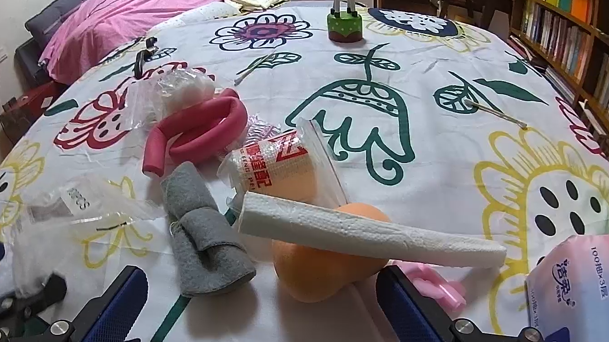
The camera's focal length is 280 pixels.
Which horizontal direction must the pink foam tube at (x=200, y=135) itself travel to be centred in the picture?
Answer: Right
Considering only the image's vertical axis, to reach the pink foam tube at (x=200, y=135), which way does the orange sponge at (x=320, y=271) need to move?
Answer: Up
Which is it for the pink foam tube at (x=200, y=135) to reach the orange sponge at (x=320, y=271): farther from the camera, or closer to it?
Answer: Closer
